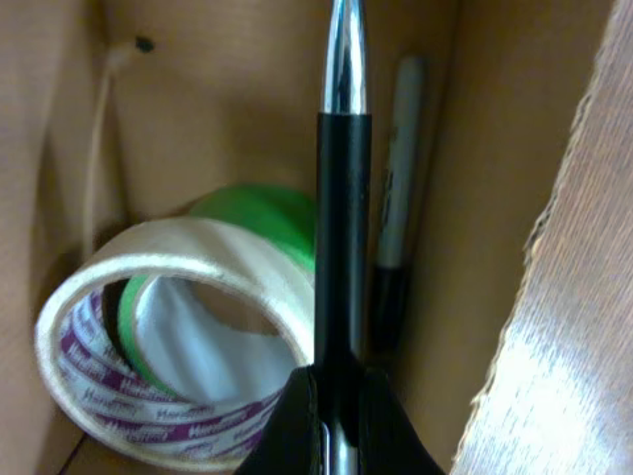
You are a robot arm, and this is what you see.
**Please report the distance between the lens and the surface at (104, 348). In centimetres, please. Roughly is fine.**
16cm or so.

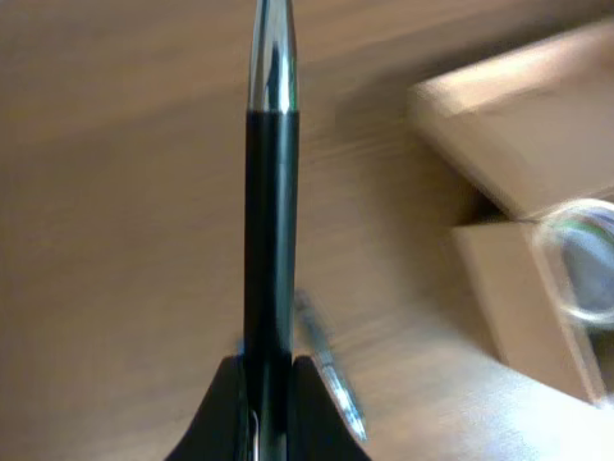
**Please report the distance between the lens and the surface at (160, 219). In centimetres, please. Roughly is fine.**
34cm or so.

